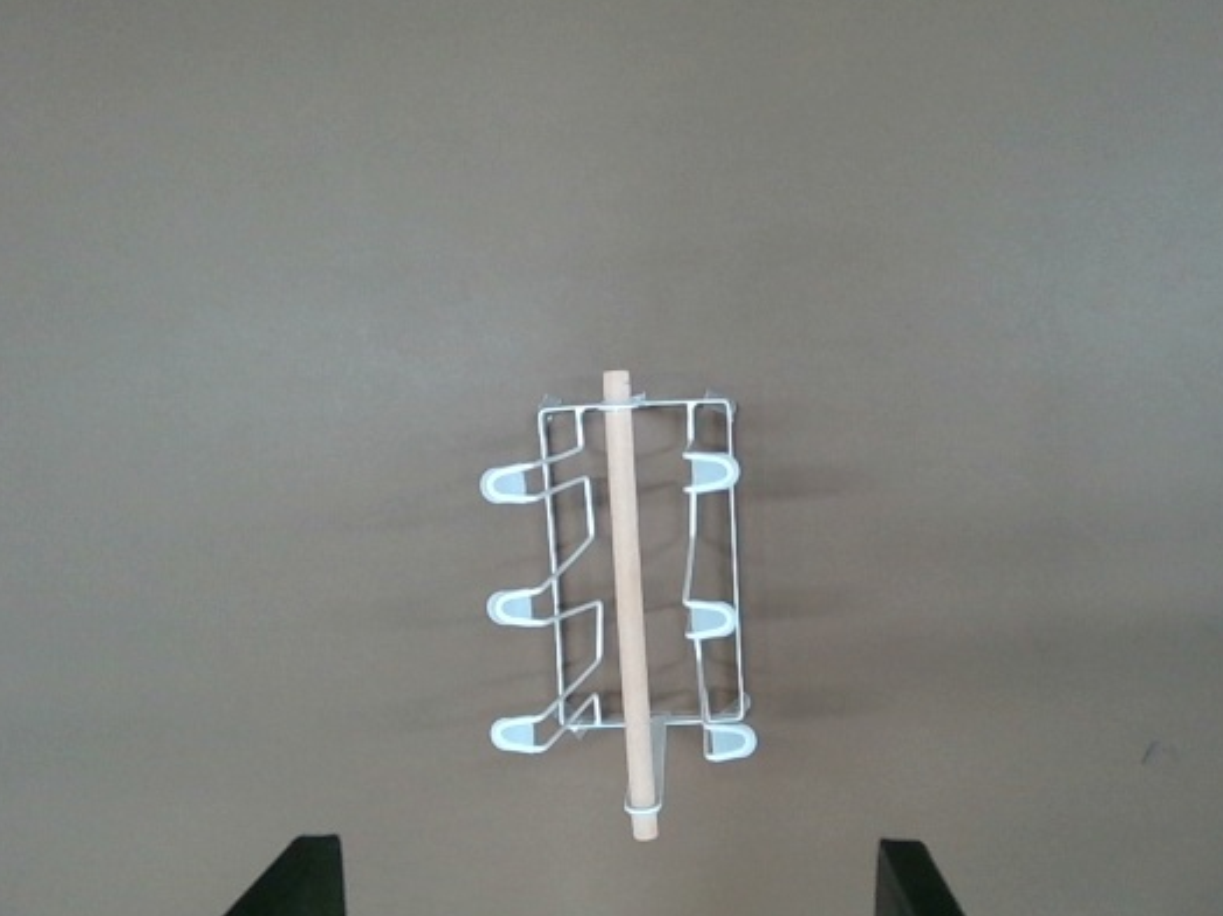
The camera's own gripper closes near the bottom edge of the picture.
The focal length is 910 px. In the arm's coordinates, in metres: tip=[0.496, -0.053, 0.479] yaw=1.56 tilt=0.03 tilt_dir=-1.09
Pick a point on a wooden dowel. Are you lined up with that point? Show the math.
Wooden dowel: at (616, 381)
Where the gripper would land: (673, 570)
Gap right in the image ≈ -0.022 m
Gap up in the image ≈ 0.118 m
Image right, in the arm's axes = (cos(yaw), sin(yaw)) = (cos(1.56), sin(1.56)) = (0.011, 1.000)
Image up, in the arm's axes = (-sin(yaw), cos(yaw)) = (-1.000, 0.011)
Move = gap right · image right + gap up · image up = -0.022 · (0.011, 1.000) + 0.118 · (-1.000, 0.011) = (-0.118, -0.021) m
New position = tip + move = (0.496, -0.053) + (-0.118, -0.021) = (0.378, -0.074) m
Length of the move = √((-0.118)² + (-0.021)²) = 0.120 m
Lined up (within 0.02 m)? 0.120 ≥ 0.02, so no
